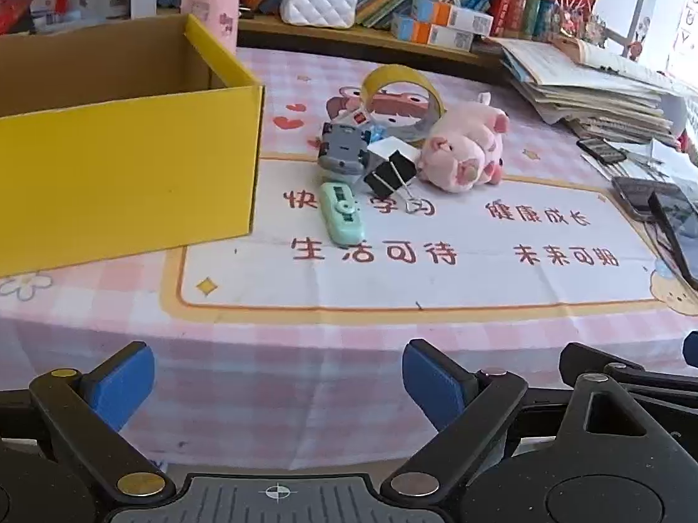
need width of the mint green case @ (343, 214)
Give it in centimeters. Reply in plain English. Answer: The span of the mint green case @ (343, 214) from edge to edge is 3.0 cm.
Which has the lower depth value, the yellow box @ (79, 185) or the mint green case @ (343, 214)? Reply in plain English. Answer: Of the yellow box @ (79, 185) and the mint green case @ (343, 214), nearest the camera position is the yellow box.
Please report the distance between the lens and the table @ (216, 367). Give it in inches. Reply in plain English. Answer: The estimated depth of the table @ (216, 367) from the camera is 11.3 in.
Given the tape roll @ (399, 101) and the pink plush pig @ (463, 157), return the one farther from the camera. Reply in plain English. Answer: Of the two, the tape roll @ (399, 101) and the pink plush pig @ (463, 157), the farther is the tape roll.
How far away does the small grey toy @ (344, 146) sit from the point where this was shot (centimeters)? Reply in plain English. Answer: Looking through the camera, the small grey toy @ (344, 146) is about 39.8 cm away.
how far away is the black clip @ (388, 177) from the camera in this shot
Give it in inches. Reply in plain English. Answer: The black clip @ (388, 177) appears at a camera distance of 15.8 in.
